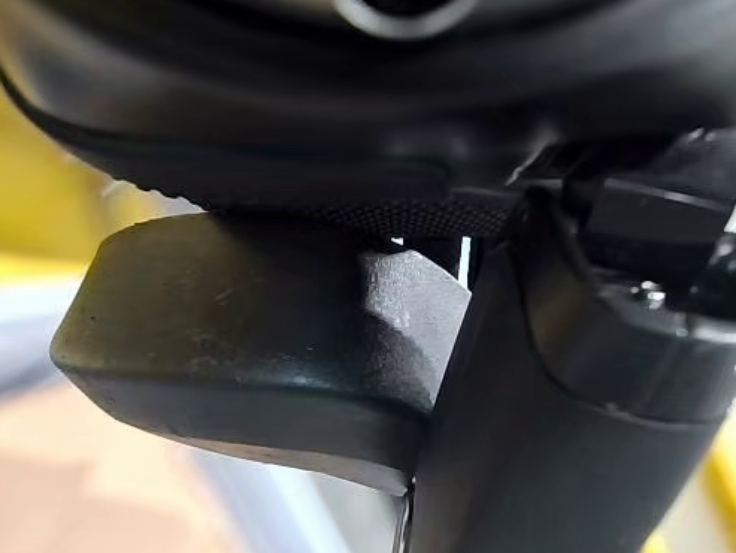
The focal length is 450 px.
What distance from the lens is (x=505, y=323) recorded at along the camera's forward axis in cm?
5.9

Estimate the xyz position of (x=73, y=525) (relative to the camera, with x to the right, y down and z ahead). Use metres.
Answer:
(-0.216, 0.183, 0.332)

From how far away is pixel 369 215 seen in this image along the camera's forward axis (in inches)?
3.36

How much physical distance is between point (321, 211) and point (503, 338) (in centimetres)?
4.4

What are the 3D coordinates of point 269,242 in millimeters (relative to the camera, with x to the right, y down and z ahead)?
(-20, -7, 97)

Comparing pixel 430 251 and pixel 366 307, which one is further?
pixel 430 251

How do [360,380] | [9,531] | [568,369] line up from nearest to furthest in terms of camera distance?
[568,369], [360,380], [9,531]

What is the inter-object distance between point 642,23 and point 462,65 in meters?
0.016

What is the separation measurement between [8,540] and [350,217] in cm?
35.8

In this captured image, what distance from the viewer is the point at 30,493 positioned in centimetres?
31.9

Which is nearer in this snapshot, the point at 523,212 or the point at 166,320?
the point at 523,212

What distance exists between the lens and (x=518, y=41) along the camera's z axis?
0.044 m

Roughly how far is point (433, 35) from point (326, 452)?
0.076 m

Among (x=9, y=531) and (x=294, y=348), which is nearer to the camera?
(x=294, y=348)

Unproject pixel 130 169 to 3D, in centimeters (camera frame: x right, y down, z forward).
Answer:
(-3.1, -1.4, 6.4)

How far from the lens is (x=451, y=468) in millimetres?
71

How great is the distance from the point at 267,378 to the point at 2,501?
0.341m

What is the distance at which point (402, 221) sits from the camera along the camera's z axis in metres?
0.083

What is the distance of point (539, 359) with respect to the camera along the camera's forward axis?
55 mm

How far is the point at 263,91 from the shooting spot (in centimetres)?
5.0

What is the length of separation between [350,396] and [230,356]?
0.024m

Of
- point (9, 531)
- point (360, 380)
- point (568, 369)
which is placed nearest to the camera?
point (568, 369)

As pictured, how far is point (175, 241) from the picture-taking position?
104 mm
